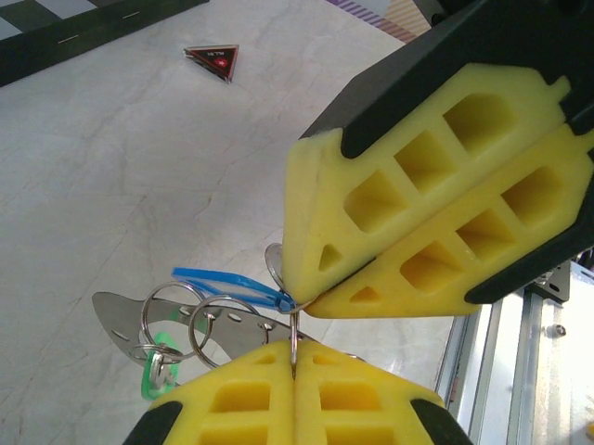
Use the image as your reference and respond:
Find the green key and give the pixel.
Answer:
[151,371]

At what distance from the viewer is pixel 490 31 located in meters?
0.06

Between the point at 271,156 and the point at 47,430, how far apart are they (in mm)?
274

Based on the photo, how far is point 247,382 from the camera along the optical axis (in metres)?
0.07

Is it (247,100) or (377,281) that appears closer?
(377,281)

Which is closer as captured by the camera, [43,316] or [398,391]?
[398,391]

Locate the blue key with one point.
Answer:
[227, 278]

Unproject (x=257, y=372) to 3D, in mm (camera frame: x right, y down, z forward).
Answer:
(-7, 30, 74)

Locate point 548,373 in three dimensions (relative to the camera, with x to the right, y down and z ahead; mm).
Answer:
(220, 128, 308)

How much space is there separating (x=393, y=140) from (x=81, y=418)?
0.24 m

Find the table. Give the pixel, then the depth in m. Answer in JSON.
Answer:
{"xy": [139, 167], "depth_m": 0.321}

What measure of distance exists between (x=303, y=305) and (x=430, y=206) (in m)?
0.04

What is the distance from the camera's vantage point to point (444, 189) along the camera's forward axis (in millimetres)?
68

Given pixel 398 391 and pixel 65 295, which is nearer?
pixel 398 391

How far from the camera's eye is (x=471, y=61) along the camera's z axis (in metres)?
0.06

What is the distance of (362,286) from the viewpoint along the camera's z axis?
7.8 centimetres

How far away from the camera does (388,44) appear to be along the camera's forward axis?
56.2 centimetres

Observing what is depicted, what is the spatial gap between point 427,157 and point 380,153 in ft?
0.04

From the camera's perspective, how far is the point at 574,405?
0.30m

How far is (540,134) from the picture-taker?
0.07 metres
